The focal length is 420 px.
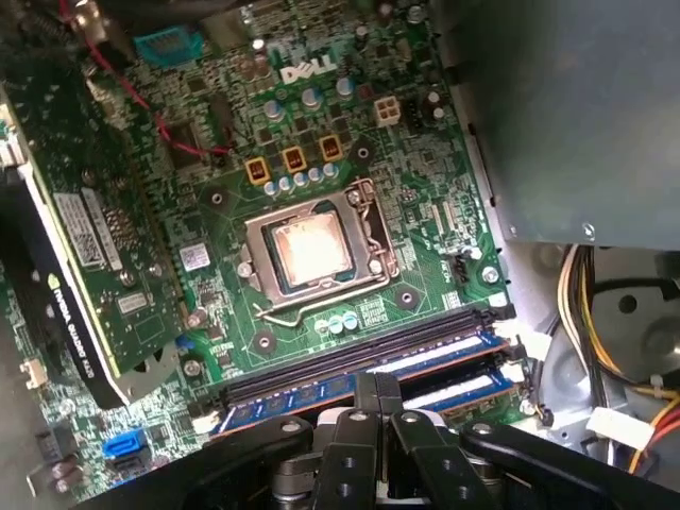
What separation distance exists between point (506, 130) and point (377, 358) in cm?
12.1

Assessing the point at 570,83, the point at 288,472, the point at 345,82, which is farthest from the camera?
the point at 345,82

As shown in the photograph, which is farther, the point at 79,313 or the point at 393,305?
the point at 393,305

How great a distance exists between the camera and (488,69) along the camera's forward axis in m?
0.18

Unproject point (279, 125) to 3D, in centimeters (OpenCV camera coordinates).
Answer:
(-3.0, -6.5, 20.5)

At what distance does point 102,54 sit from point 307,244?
0.13 meters

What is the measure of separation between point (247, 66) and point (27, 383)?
0.626 feet

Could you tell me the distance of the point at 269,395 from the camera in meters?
0.21

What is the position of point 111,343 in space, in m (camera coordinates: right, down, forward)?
(-0.078, 0.028, 0.141)

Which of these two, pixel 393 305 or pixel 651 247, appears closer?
pixel 651 247

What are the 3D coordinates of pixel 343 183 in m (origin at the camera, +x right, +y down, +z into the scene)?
(0.001, -0.038, 0.207)

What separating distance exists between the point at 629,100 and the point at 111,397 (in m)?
0.18

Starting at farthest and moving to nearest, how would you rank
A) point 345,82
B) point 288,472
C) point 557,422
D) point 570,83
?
point 557,422 → point 345,82 → point 570,83 → point 288,472

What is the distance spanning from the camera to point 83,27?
176 mm

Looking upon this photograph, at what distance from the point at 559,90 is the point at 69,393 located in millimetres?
256

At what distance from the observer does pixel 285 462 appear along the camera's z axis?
4.01 inches

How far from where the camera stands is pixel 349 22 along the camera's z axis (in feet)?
0.66

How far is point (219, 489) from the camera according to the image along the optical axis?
0.09 meters

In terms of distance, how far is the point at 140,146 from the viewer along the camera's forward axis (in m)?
0.20

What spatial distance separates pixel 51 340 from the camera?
0.20 m

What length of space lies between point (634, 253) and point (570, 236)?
0.10 meters

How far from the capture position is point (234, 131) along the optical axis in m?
0.20

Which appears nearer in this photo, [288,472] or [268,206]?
[288,472]
